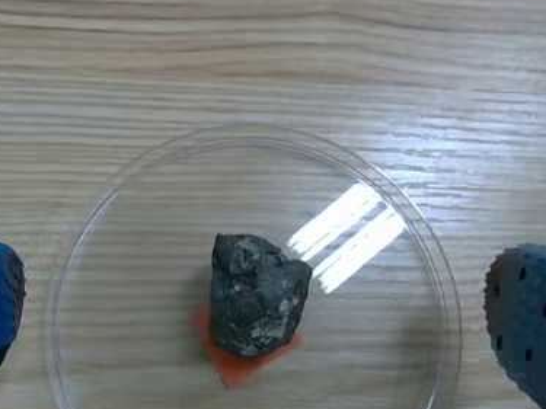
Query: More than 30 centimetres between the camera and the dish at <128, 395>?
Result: no
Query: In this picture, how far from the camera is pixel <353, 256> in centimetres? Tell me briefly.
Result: Pixel <353, 256> has a depth from the camera of 14.6 centimetres.
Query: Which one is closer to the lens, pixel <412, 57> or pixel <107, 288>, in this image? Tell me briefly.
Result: Of pixel <412, 57> and pixel <107, 288>, the camera is closer to pixel <107, 288>.
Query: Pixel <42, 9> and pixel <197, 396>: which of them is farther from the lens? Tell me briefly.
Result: Of pixel <42, 9> and pixel <197, 396>, the camera is farther from pixel <42, 9>.
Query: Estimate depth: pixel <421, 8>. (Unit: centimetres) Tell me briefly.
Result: From the lens, pixel <421, 8> is about 17.1 centimetres away.
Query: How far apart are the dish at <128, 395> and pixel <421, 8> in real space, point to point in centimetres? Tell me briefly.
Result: The dish at <128, 395> and pixel <421, 8> sit about 13.1 centimetres from each other.
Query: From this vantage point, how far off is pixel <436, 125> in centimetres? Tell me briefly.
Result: Looking through the camera, pixel <436, 125> is about 16.1 centimetres away.
